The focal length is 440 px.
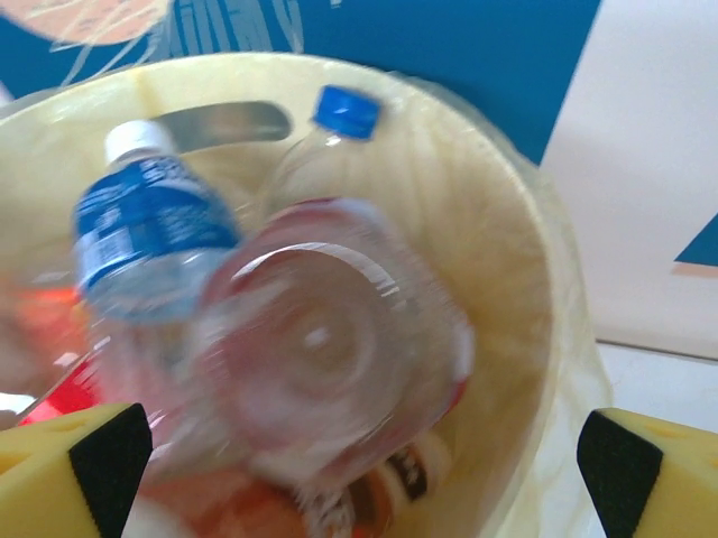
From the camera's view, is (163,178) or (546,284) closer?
(546,284)

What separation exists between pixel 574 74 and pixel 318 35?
148 mm

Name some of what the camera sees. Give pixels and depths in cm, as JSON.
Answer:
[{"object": "red label", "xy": [325, 346], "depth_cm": 15.0}, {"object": "white cap", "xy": [139, 140], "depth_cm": 20.5}]

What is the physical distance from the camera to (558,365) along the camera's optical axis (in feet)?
0.400

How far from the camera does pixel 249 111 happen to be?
0.254 m

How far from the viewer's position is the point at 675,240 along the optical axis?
326 mm

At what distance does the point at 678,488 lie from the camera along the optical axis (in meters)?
0.066

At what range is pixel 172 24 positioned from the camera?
0.887ft

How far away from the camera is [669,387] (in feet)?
1.355

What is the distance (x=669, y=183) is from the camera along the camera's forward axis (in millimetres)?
287

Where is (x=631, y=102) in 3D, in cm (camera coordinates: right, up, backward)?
(15.7, 9.5, -24.9)

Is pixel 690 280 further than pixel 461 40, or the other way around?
pixel 690 280

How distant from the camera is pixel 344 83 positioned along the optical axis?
0.731 ft

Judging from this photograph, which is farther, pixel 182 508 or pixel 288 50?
pixel 288 50

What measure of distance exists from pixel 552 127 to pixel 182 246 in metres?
0.230

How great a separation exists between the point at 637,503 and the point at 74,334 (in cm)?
19.9

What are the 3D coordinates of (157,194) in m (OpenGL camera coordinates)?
(-0.079, 0.030, -0.175)

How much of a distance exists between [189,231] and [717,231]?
0.351 meters
